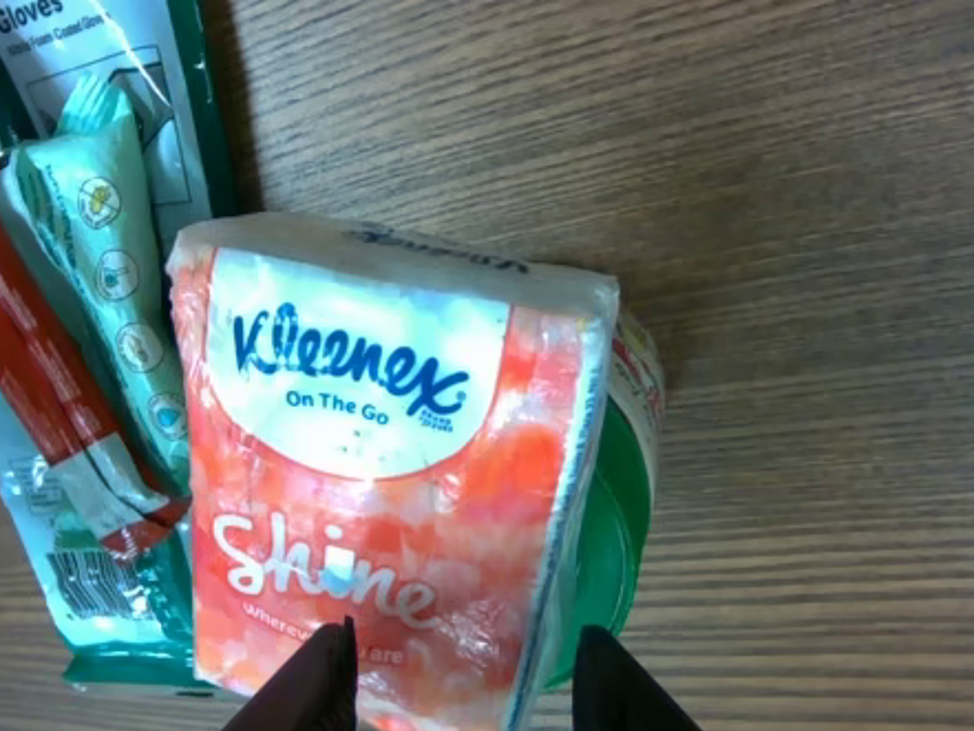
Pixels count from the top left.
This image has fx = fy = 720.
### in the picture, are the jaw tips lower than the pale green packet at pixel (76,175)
Yes.

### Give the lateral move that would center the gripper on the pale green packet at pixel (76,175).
Left 98mm.

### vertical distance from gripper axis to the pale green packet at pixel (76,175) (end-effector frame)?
Up 47mm.

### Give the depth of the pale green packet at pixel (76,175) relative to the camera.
Approx. 179mm.

